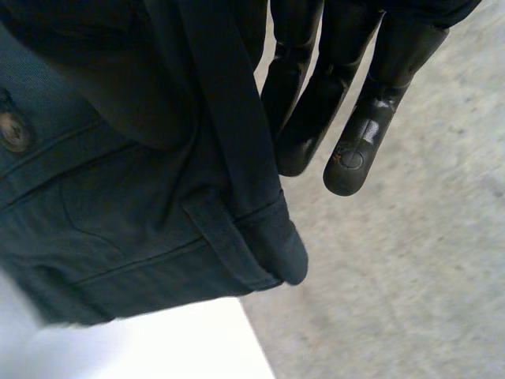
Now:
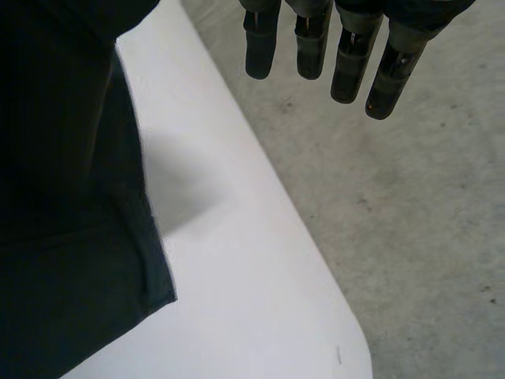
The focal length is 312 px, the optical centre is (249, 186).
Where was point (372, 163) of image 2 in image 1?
[309, 310]
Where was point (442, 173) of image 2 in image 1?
[359, 323]
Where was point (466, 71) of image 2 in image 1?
[368, 251]
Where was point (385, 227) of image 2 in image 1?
[321, 362]
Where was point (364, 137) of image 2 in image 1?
[303, 289]
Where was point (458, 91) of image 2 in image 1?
[363, 264]
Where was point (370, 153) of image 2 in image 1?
[308, 302]
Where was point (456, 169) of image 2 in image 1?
[368, 321]
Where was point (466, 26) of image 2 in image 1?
[364, 221]
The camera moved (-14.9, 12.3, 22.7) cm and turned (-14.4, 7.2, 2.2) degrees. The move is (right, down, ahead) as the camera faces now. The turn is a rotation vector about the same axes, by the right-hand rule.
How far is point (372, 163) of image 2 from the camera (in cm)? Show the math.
Match in image 1: (309, 310)
Lens distortion: small
With the camera's turn undone = (309, 310) rotated by (14.4, -7.2, -2.2) degrees = (269, 223)
Shift in x = 269 - 372 = -103 px
Pixels from centre = 269 - 249 = 20 px
Depth = (focal length · move right - pixels from centre · move ahead) / shift = (312 · (-14.9) - 20 · 22.7) / (-103) = (-4648.8 - 454) / (-103) = -5102.8 / (-103) = 49.5 cm
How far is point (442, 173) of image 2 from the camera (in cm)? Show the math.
Match in image 1: (359, 323)
Lens distortion: small
With the camera's turn undone = (359, 323) rotated by (14.4, -7.2, -2.2) degrees = (314, 231)
Shift in x = 314 - 442 = -128 px
Pixels from centre = 314 - 249 = 65 px
Depth = (focal length · move right - pixels from centre · move ahead) / shift = (312 · (-14.9) - 65 · 22.7) / (-128) = (-4648.8 - 1475.5) / (-128) = -6124.3 / (-128) = 47.8 cm
